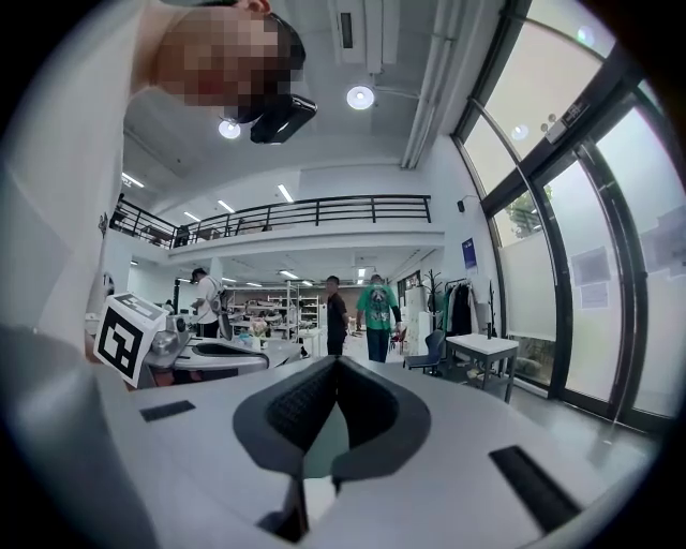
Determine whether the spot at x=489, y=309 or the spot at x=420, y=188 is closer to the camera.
The spot at x=489, y=309.

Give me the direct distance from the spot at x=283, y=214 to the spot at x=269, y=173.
Roughly 1.54 m.

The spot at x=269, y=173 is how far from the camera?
Roughly 3.97 m.

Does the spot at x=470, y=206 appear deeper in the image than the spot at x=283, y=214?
No.

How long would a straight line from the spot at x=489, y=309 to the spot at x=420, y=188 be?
Roughly 3.34 m.

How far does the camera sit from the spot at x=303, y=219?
Roughly 3.70 m.

